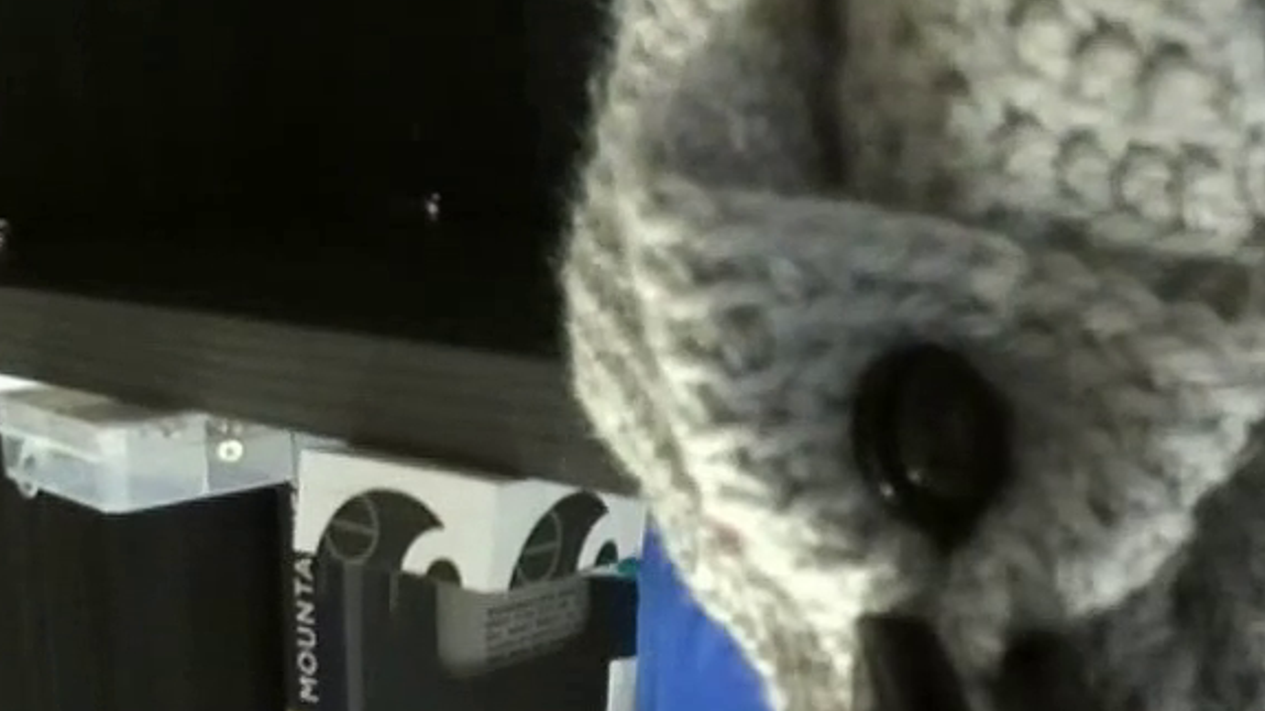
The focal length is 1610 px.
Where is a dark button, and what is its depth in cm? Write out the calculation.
Position in the image: (929, 406)
Edges: (866, 373), (994, 500)
Size in the image = √((994 - 866)² + (500 - 373)²) = 180 px
True size ≈ 1.7 cm
Distance = focal length · true size / size in the image = 1610 · 1.7 / 180 = 15.2 cm
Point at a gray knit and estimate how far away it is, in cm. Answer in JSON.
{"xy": [1184, 75], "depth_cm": 14.1}
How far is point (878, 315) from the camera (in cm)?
15.5
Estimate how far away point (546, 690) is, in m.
0.702
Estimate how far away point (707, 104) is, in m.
0.167
